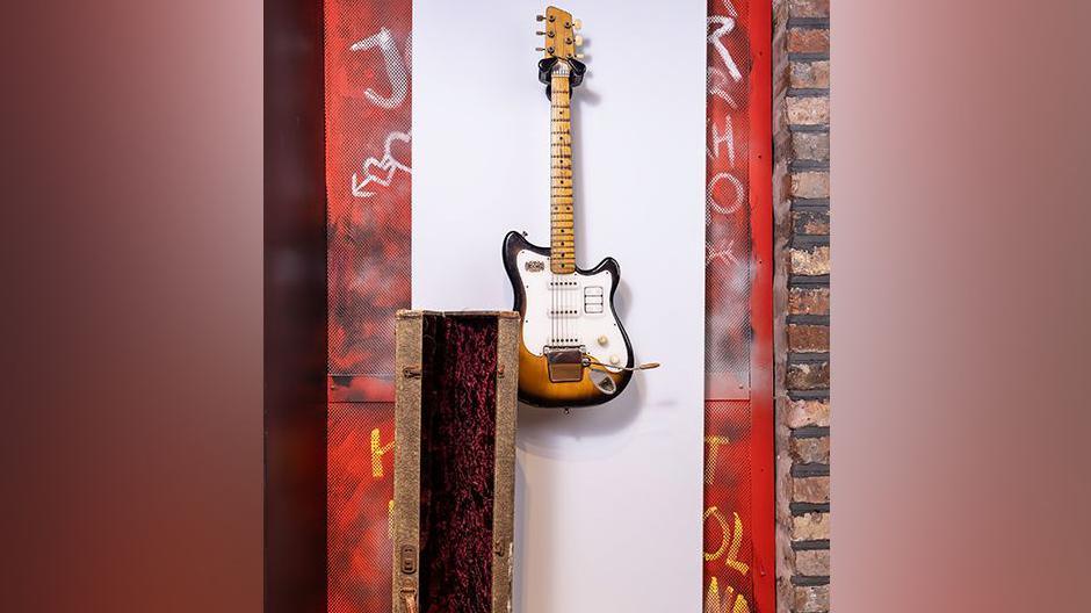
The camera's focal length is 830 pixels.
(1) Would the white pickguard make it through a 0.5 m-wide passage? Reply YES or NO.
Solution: YES
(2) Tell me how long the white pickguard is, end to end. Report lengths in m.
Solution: Around 0.38 m, longest side.
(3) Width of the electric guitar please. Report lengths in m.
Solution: Roughly 0.28 m.
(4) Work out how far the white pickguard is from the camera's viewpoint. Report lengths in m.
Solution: It's roughly 2.05 m from the lens.
